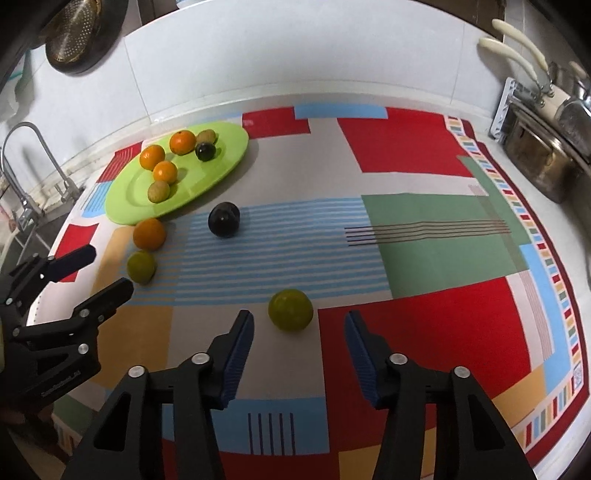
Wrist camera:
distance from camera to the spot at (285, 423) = 11.0cm
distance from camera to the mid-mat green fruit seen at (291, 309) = 12.9cm
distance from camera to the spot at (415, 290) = 15.3cm
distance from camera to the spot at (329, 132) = 28.6cm
